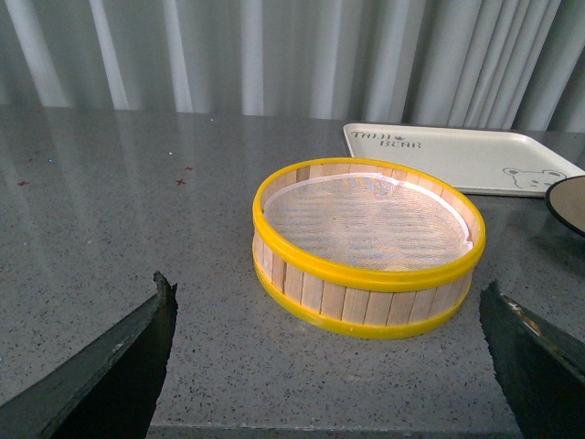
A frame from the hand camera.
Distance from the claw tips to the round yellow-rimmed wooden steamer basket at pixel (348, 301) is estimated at 0.185 metres.
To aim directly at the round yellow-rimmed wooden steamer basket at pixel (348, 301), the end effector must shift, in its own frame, down.
